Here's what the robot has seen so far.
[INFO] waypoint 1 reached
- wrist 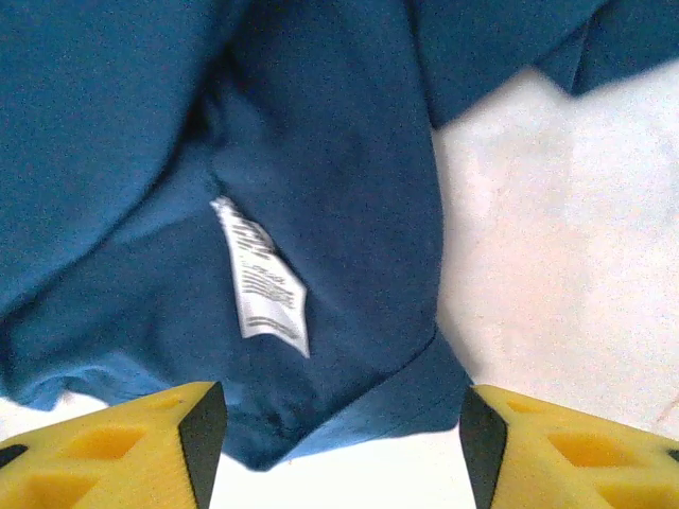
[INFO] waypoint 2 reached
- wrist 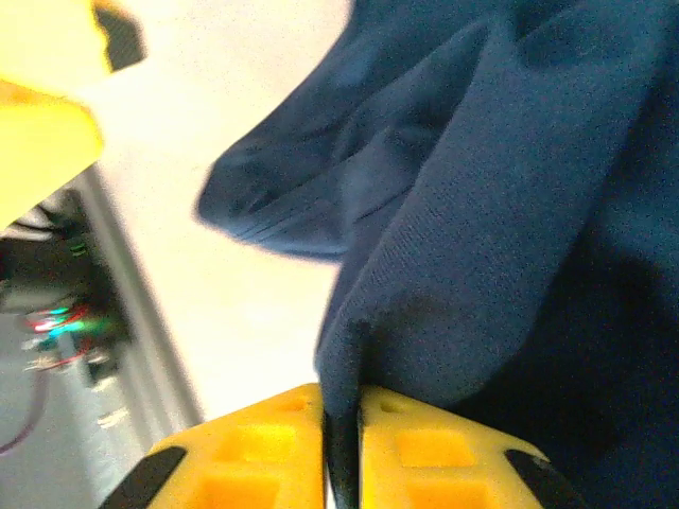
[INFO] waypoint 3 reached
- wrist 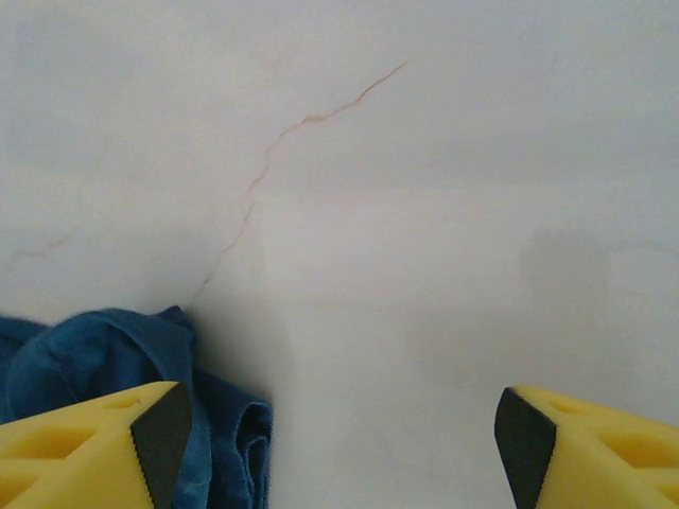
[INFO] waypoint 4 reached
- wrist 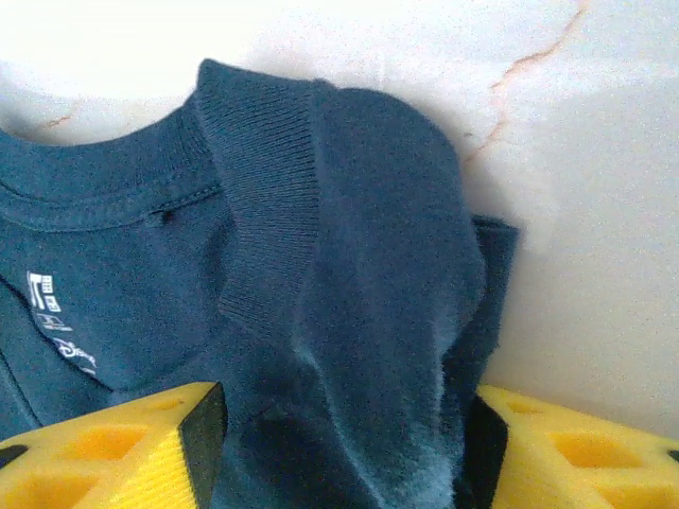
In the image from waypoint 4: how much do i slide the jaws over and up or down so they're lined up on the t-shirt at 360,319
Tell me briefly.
0.3 centimeters to the right and 3.2 centimeters up, roughly.
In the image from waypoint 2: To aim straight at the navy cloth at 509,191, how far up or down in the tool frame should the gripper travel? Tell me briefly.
4.5 centimeters up in the tool frame.
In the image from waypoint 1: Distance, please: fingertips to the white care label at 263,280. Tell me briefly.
roughly 7.8 centimeters
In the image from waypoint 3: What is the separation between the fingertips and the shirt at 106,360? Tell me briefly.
13.9 centimeters from the fingertips.
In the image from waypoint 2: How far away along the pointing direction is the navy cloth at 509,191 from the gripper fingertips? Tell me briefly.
Around 1.6 centimeters to go.
